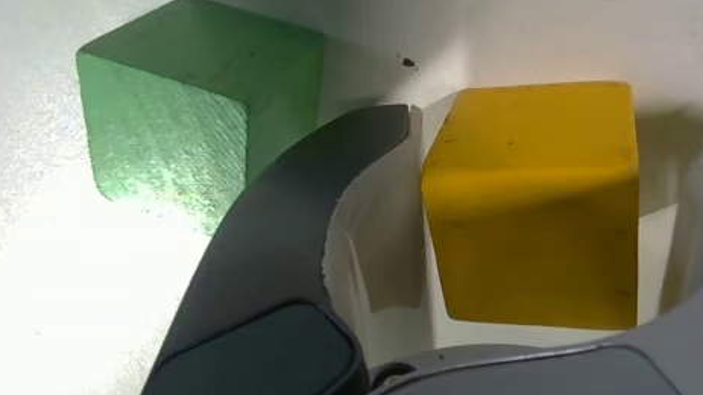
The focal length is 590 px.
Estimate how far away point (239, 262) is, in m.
0.08
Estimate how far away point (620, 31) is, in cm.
12.8
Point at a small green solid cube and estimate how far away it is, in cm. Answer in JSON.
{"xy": [199, 91], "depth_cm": 11.9}
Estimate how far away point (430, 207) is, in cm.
11.2
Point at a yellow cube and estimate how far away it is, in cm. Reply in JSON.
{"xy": [530, 178], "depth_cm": 10.5}
